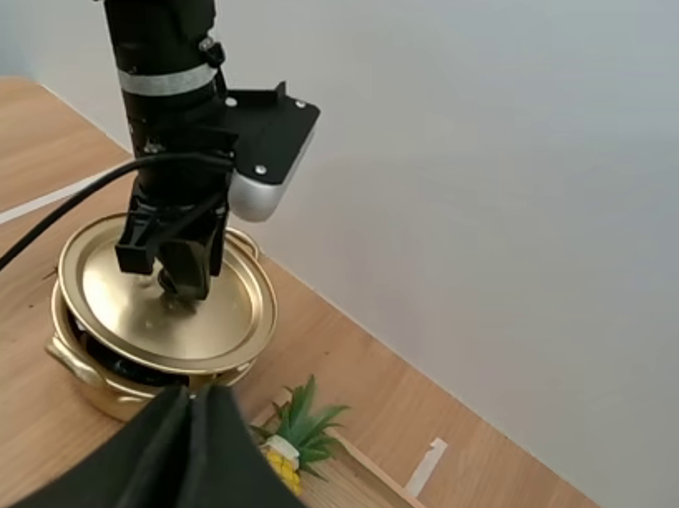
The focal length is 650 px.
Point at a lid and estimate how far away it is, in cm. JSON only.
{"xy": [163, 331], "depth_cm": 46.2}
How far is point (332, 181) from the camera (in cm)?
61.5
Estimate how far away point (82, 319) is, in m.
0.437
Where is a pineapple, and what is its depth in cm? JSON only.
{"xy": [296, 442], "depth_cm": 47.1}
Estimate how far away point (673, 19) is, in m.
0.411
